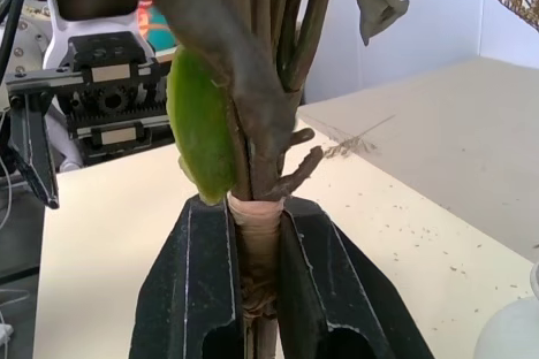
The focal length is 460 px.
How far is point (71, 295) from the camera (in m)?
0.41
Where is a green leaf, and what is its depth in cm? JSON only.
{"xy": [197, 104], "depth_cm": 7.0}
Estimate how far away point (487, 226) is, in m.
0.41
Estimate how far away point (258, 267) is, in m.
0.08
